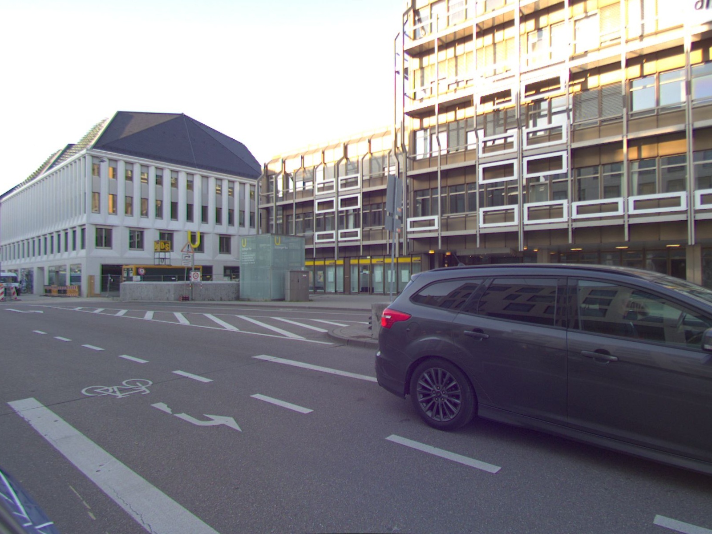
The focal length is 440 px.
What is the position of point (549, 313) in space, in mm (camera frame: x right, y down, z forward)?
(1485, 343, 3388)

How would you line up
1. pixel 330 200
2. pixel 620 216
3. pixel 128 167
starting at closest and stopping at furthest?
pixel 620 216 < pixel 330 200 < pixel 128 167

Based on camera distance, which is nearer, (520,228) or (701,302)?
(701,302)

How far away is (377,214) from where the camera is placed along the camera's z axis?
40.1 m

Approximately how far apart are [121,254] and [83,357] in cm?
3897

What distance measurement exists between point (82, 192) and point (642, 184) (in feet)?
149

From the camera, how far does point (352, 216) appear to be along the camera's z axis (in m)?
36.9

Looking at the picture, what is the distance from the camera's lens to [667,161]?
73.9ft

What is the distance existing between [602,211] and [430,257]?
1196cm

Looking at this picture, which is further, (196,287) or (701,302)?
(196,287)

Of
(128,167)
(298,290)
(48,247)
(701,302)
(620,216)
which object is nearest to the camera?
(701,302)

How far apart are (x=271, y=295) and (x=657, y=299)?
998 inches

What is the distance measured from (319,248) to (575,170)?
66.0 feet

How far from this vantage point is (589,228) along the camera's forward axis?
23.1 meters

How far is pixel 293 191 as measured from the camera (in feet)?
129

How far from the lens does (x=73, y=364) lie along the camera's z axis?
24.1 ft

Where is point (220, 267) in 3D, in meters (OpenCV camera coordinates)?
(-15.27, 0.02, 50.40)

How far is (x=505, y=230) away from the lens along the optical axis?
81.3 ft

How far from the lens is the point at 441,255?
106 ft

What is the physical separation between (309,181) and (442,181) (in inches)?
586

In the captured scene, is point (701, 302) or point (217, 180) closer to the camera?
point (701, 302)

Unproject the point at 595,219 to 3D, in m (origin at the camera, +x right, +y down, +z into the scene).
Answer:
(12.43, -2.40, 22.89)

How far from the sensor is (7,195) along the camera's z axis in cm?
6880
